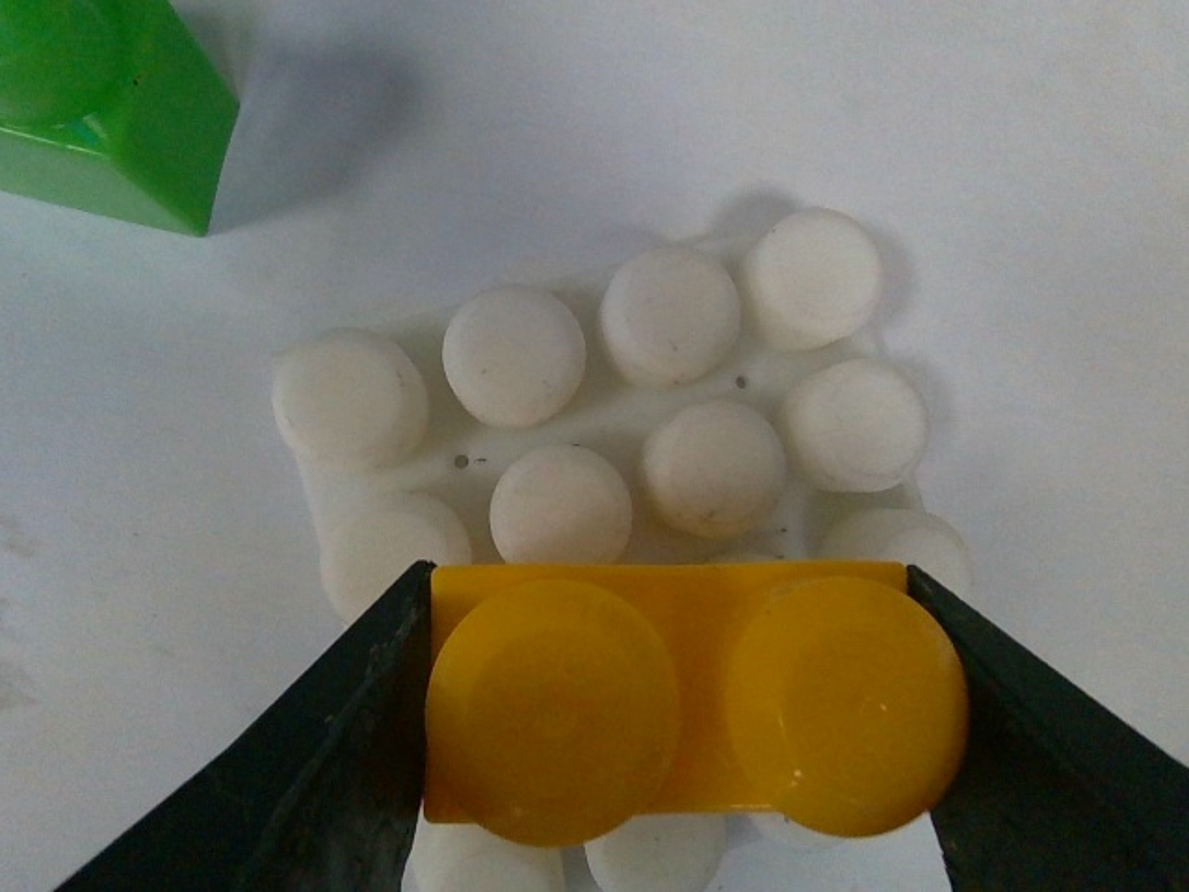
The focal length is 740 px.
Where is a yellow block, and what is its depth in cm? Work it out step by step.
Pixel: (604, 695)
Edges: (428, 706), (965, 699)
Apparent span = √((965 − 428)² + (706 − 699)²) = 537 px
Actual span ≈ 5.6 cm
Distance = focal length × actual span ÷ apparent span = 740 × 5.6 ÷ 537 = 7.7 cm
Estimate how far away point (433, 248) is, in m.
0.16
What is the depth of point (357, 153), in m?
0.16
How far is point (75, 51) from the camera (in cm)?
11.2
